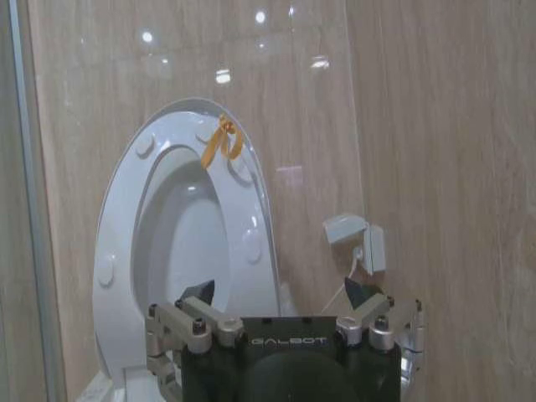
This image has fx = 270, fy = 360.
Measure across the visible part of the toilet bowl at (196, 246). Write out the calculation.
Actual span ≈ 36.9 cm
Edges: (95, 257), (272, 239)
Span in the image = √((272 − 95)² + (257 − 239)²) = 178 px
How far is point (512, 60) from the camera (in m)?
0.323
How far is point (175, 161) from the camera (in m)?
0.606
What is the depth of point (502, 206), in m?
0.357
